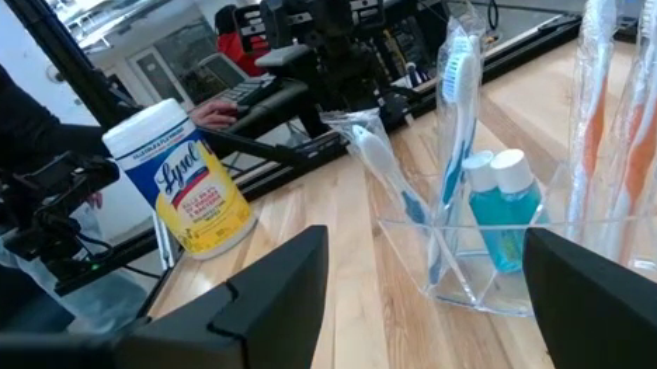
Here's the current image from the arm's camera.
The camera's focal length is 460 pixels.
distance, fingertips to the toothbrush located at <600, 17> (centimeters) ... 20.3
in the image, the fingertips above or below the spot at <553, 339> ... above
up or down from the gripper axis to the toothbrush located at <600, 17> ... up
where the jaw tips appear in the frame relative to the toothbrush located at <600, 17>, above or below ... below
